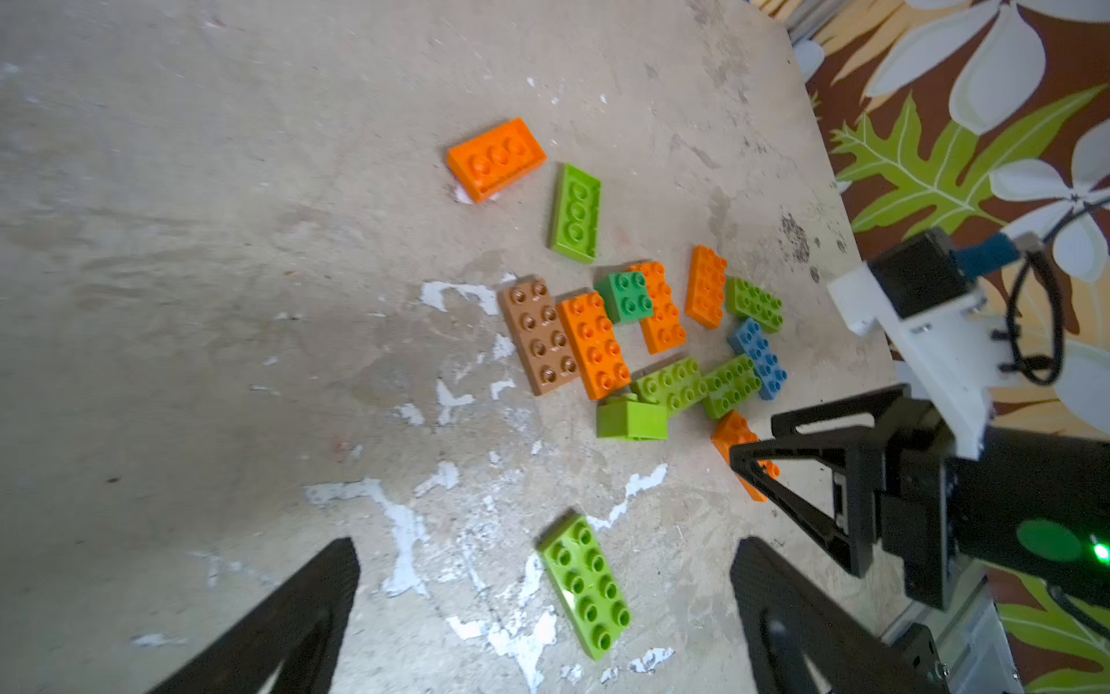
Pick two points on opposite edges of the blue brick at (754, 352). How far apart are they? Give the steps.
Real size ~ 6.7 cm
Opposite edges: (739, 326), (778, 392)
Size in pixels = sqrt((778 - 739)**2 + (392 - 326)**2) = 77 px
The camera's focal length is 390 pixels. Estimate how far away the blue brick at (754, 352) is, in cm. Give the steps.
Distance = focal length * real size / size in pixels = 390 * 6.7 / 77 = 33.9 cm
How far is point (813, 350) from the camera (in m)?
0.410
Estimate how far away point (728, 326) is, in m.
0.348
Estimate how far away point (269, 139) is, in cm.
19.6
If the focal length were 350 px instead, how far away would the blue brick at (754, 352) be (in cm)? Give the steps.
Distance = focal length * real size / size in pixels = 350 * 6.7 / 77 = 30.5 cm
